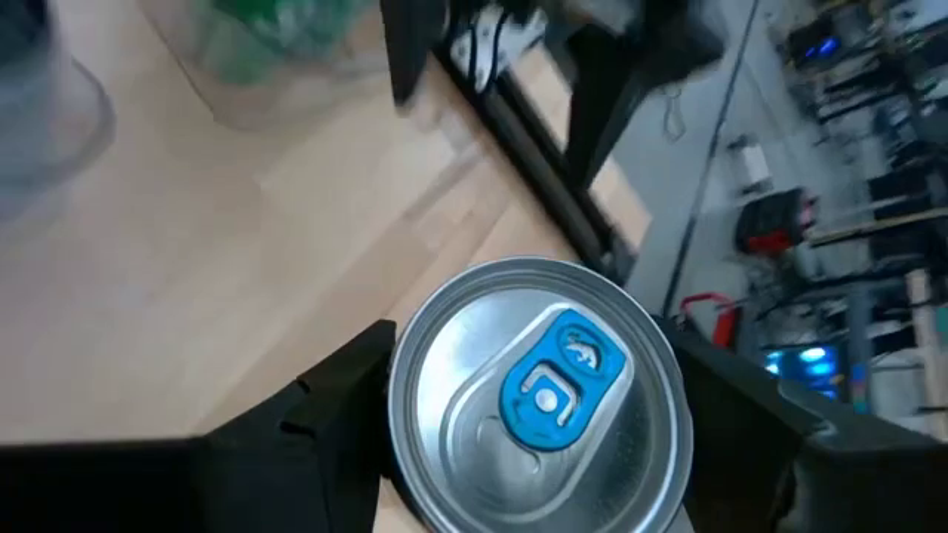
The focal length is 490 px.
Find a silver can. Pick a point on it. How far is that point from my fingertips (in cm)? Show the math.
Where the fingertips would meet: pixel (513, 349), depth ≈ 10.9 cm
Silver can: pixel (541, 419), depth ≈ 8.7 cm
Forward = object depth - fingertip depth = 8.7 - 10.9 = -2.2 cm
Right of the fingertips ≈ 0.3 cm
Down from the fingertips ≈ 0.9 cm
Straight-line distance = √(forward² + right² + down²) = √((-2.2)² + 0.3² + 0.9²) = 2.4 cm
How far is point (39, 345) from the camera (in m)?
0.261
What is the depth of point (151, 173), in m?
0.311
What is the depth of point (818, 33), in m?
4.357
